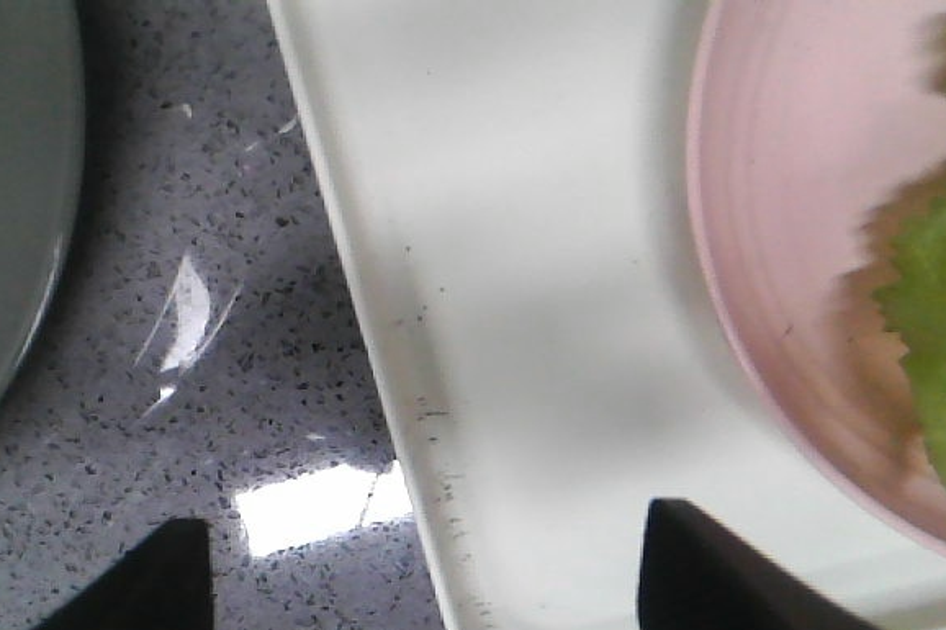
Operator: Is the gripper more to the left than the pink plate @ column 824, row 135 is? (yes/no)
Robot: yes
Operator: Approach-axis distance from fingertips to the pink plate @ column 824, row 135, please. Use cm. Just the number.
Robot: 10.6
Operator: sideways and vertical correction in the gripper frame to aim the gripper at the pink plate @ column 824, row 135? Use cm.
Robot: 10.2 right, 5.0 up
